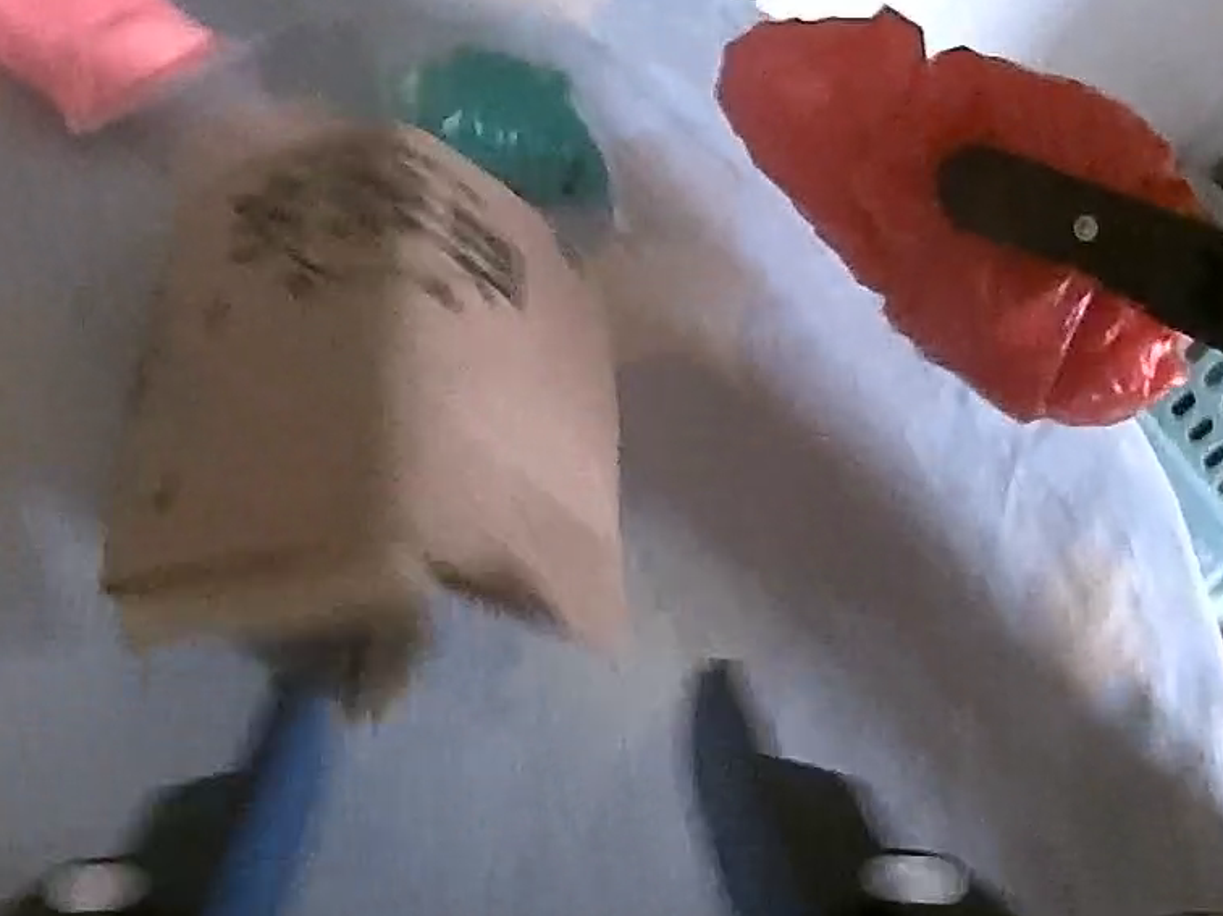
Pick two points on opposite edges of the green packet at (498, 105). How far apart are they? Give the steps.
Real size: about 5.1 cm
Opposite edges: (430, 60), (611, 180)
Apparent size = sqrt((611 - 430)^2 + (180 - 60)^2) = 217 px
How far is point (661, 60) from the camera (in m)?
0.311
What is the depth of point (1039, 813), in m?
0.185
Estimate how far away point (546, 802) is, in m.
0.149
